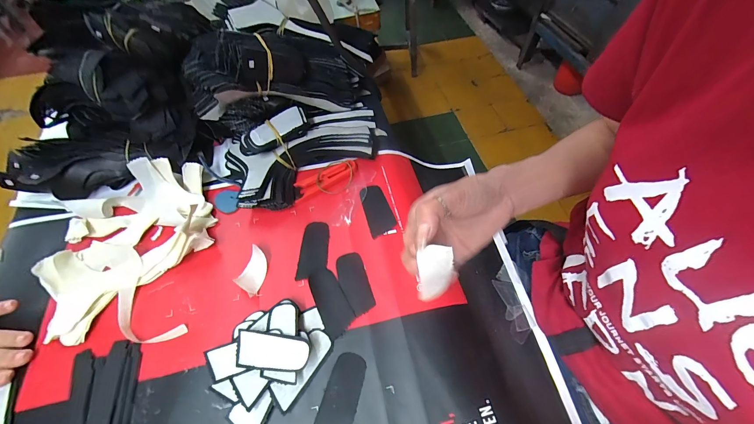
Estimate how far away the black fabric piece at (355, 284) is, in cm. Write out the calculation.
Edge pixels: (344, 254), (364, 313)
Physical size ≈ 6.8 cm
Apparent size = √((364 - 344)² + (313 - 254)²) = 62 px
Focal length ≈ 320 px
Distance from the camera = focal length × physical size / apparent size = 320 × 6.8 / 62 = 35.1 cm
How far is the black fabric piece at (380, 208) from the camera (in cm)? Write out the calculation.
Edge pixels: (368, 186), (385, 233)
Physical size ≈ 6.4 cm
Apparent size = √((385 - 368)² + (233 - 186)²) = 50 px
Distance from the camera = focal length × physical size / apparent size = 320 × 6.4 / 50 = 41.0 cm
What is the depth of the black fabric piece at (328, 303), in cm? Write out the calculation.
Edge pixels: (314, 272), (344, 332)
Physical size ≈ 7.2 cm
Apparent size = √((344 - 314)² + (332 - 272)²) = 67 px
Distance from the camera = focal length × physical size / apparent size = 320 × 7.2 / 67 = 34.4 cm
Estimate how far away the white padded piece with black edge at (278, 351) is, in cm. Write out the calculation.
Edge pixels: (237, 346), (309, 355)
Physical size ≈ 6.7 cm
Apparent size = √((309 - 237)² + (355 - 346)²) = 73 px
Distance from the camera = focal length × physical size / apparent size = 320 × 6.7 / 73 = 29.4 cm
